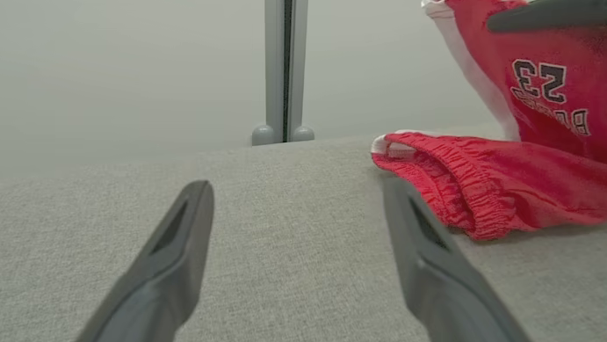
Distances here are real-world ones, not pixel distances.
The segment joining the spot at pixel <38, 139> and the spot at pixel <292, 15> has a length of 17 inches.
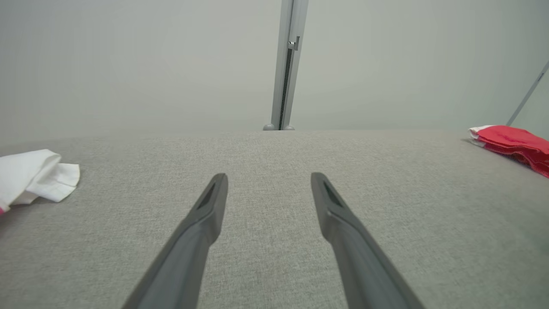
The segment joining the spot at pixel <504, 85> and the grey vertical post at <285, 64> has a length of 35 inches.
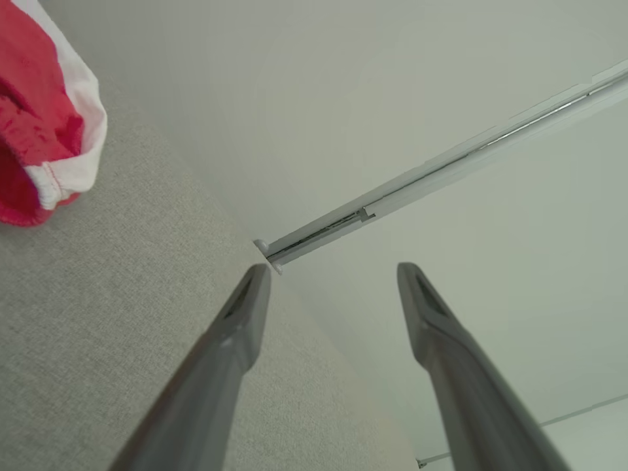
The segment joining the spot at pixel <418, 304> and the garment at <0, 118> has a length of 7 inches.
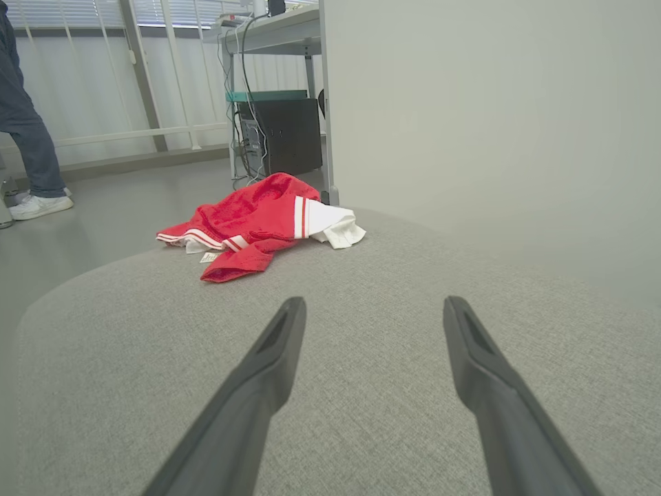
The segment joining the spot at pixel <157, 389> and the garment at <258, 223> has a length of 9 inches.
